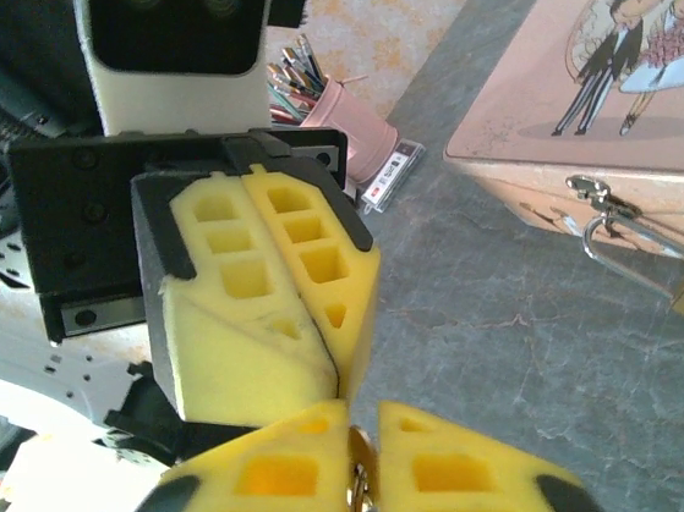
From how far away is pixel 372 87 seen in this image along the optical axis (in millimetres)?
748

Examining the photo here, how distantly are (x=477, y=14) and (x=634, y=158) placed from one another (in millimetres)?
516

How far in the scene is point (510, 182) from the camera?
0.878ft

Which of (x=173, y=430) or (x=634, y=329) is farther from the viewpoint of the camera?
(x=173, y=430)

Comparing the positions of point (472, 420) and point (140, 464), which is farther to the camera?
point (140, 464)

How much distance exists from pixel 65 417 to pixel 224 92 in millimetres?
394

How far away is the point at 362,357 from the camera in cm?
10.3

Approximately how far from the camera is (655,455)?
0.665 ft

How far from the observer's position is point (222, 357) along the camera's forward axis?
95 mm

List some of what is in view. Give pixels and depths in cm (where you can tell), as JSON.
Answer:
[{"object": "pencil cup", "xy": [338, 106], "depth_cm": 57.5}, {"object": "key", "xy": [359, 495]}, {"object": "tin", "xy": [655, 77], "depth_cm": 19.4}]

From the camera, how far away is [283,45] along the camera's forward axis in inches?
26.78

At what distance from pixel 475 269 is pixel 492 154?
0.120 m

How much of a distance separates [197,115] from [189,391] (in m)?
0.085

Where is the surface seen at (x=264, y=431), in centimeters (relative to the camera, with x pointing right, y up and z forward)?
(-1.2, -2.8, 7.8)

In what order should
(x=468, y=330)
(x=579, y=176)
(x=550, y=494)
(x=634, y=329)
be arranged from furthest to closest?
(x=468, y=330) > (x=634, y=329) > (x=579, y=176) > (x=550, y=494)

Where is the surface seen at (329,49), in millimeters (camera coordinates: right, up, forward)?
(-18, 312, 713)

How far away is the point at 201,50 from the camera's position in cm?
12.4

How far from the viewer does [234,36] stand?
124 millimetres
